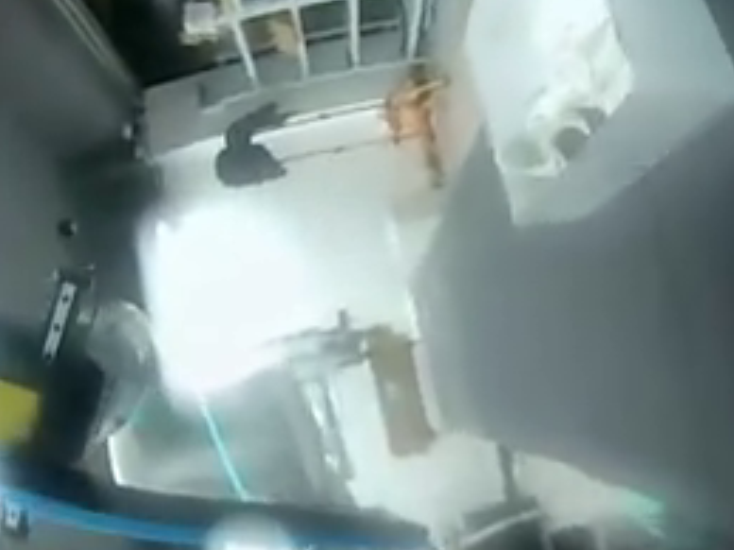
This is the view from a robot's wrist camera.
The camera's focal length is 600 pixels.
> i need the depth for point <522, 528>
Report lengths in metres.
Around 4.01m.
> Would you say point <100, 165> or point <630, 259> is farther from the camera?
I'd go with point <100, 165>.
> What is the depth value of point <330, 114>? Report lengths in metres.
Around 5.14m.
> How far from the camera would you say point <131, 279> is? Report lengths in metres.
4.91m.
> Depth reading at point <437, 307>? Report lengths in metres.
Close to 2.19m.
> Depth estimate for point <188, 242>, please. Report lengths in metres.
Its depth is about 4.97m.
